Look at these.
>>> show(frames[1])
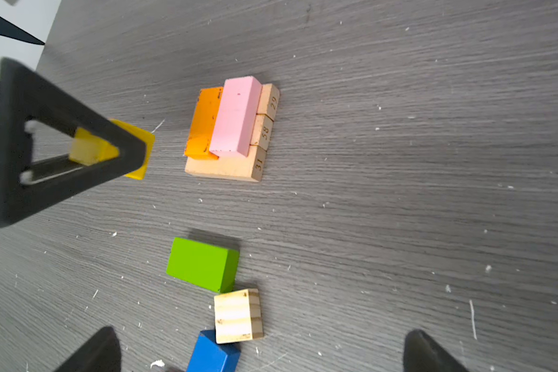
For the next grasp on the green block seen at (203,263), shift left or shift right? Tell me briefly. Left, I think.
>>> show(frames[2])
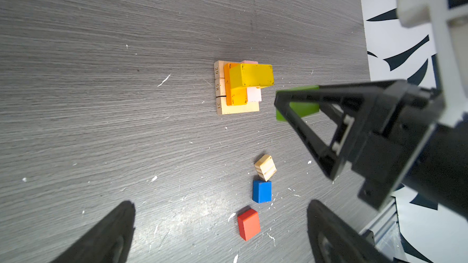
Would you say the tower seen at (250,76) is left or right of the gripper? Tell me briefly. Right!
